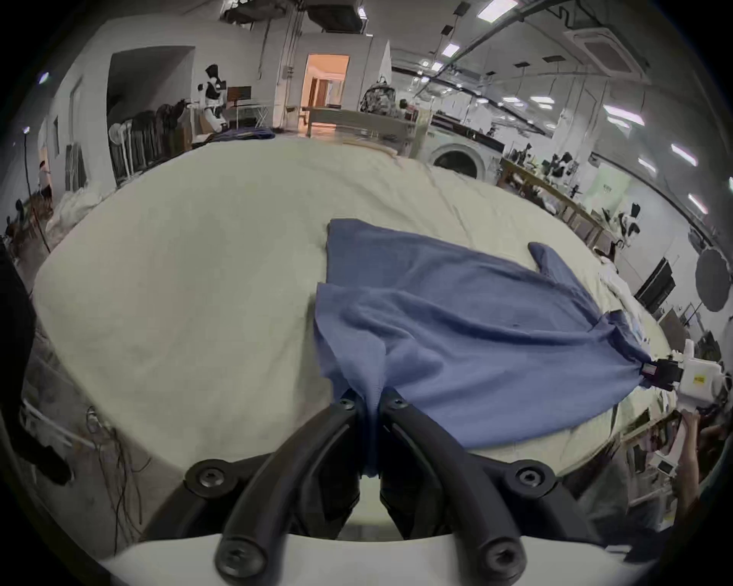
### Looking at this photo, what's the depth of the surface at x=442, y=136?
around 1176mm

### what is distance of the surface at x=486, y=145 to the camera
around 1161mm

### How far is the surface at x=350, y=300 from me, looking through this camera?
around 211mm

